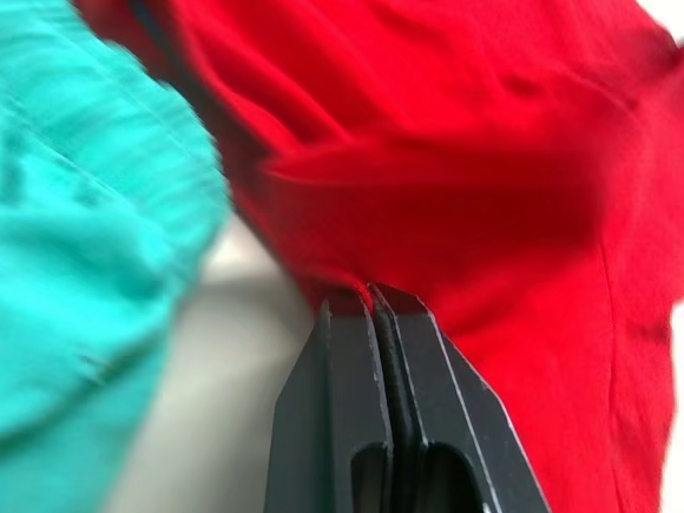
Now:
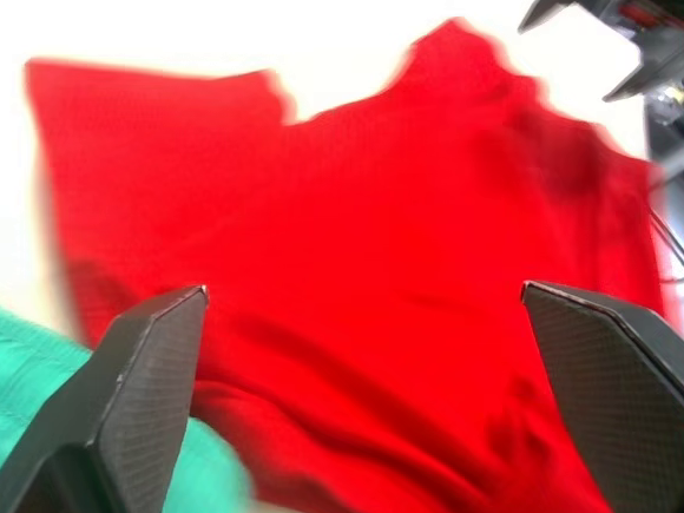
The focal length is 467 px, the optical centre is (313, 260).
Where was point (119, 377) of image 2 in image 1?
on the gripper
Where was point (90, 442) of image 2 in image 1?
on the gripper
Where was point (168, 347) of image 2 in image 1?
out of view
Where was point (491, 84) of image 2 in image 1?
out of view
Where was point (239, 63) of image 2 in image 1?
out of view
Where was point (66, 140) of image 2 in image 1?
out of view
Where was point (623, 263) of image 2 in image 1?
out of view
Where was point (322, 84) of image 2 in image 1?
out of view
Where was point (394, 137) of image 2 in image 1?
out of view
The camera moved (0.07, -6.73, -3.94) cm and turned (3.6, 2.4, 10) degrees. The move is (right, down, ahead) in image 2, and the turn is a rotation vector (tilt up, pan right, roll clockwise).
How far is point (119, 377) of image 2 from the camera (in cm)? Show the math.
In image 1: it moves with the camera, so can't triangulate
Estimated depth ≈ 6.3 cm
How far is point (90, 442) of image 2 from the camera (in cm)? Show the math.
In image 1: it moves with the camera, so can't triangulate
Estimated depth ≈ 5.5 cm
